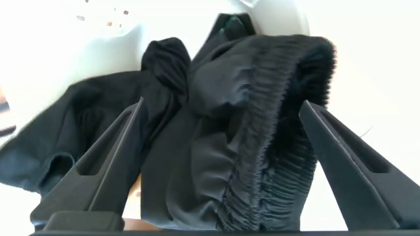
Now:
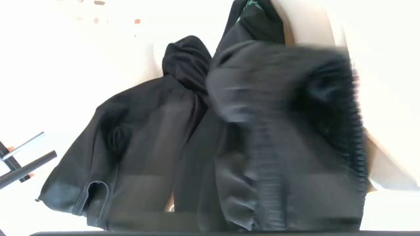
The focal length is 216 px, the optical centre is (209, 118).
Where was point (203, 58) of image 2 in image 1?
[183, 60]
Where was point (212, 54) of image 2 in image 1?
[191, 59]
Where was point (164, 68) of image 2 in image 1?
[143, 63]
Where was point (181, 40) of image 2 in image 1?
[165, 40]
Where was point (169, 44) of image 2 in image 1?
[152, 41]
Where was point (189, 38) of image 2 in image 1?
[173, 40]
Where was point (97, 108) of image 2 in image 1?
[70, 86]
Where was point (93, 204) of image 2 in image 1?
[51, 180]
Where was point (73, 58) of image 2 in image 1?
[55, 30]
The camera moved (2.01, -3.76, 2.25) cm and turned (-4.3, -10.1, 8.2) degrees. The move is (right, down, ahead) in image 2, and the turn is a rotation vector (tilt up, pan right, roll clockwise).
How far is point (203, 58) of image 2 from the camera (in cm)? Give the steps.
In image 1: (183, 60)
Lens distortion: small
With the camera's turn undone = (183, 60) rotated by (4.3, 10.1, -8.2) degrees = (212, 45)
Parallax in y = 45 - 58 = -13 px
Pixels from centre = 45 - 118 = -73 px
Depth = (focal length * move down - pixels from centre * move ahead) / parallax = (216 * (-3.76) - (-73) * 2.25) / (-13) = (-812.16 - (-164.25)) / (-13) = -647.91 / (-13) = 49.8 cm
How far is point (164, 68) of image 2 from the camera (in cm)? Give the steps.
In image 1: (143, 63)
Lens distortion: small
With the camera's turn undone = (143, 63) rotated by (4.3, 10.1, -8.2) degrees = (174, 55)
Parallax in y = 55 - 68 = -13 px
Pixels from centre = 55 - 118 = -63 px
Depth = (focal length * move down - pixels from centre * move ahead) / parallax = (216 * (-3.76) - (-63) * 2.25) / (-13) = (-812.16 - (-141.75)) / (-13) = -670.41 / (-13) = 51.6 cm
